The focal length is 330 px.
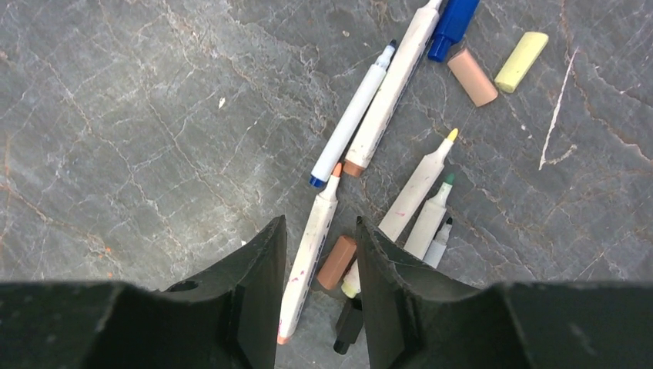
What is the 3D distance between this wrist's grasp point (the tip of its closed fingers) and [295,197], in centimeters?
4.4

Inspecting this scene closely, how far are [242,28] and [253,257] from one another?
128mm

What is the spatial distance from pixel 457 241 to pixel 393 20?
0.432 ft

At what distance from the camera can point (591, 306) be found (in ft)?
0.108

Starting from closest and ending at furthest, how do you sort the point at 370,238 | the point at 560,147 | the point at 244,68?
the point at 370,238, the point at 244,68, the point at 560,147

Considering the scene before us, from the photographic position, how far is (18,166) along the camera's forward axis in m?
0.176

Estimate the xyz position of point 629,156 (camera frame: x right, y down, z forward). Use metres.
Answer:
(0.183, -0.018, 0.198)

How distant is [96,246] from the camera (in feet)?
0.617

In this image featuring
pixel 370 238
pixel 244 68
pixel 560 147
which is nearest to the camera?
pixel 370 238

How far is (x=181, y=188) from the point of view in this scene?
0.184 metres

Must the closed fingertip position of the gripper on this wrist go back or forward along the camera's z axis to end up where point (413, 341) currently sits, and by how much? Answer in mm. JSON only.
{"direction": "back", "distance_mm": 94}

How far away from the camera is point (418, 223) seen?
0.192m

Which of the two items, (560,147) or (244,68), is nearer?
(244,68)

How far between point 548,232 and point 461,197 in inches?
2.48

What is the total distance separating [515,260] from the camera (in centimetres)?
20.8

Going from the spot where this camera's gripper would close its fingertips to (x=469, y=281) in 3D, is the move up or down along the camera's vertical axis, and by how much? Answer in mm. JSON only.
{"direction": "down", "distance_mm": 44}

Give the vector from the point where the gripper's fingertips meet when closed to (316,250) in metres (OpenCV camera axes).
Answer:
(-0.003, 0.020, 0.039)

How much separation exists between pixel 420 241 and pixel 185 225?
0.441 feet

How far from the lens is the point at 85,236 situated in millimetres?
186

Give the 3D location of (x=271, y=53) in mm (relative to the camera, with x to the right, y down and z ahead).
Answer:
(-28, -69, 173)

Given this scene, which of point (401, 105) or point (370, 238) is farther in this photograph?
point (401, 105)

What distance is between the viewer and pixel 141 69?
0.171 meters

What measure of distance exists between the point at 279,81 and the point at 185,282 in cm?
12.5

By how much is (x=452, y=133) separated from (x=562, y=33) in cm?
8.2

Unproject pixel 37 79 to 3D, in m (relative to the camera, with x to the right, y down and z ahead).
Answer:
(-0.147, -0.054, 0.168)

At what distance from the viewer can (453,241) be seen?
202 mm

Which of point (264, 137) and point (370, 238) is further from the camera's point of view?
point (264, 137)
